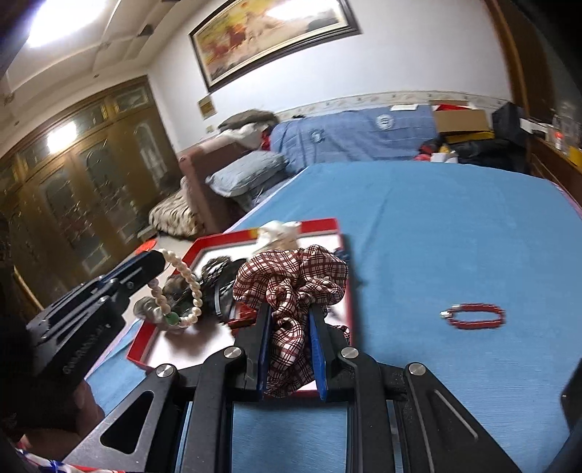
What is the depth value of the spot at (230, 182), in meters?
1.578m
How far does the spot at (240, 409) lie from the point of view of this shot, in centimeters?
17.4cm
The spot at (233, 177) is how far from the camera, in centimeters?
158.6cm
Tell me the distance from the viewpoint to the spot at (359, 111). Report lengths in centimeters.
144.8cm
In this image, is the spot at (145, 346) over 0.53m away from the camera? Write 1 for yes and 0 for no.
0
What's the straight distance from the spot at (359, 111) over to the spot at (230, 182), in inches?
46.1in
